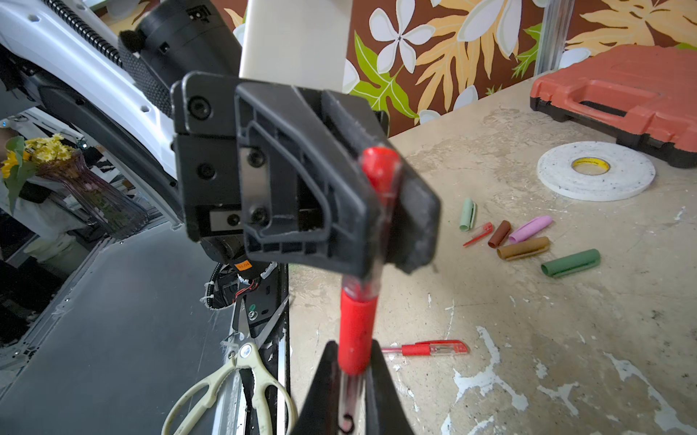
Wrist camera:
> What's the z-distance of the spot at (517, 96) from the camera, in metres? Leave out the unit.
0.555
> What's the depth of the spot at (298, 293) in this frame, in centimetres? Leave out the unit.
37.0
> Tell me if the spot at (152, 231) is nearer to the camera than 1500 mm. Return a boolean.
true
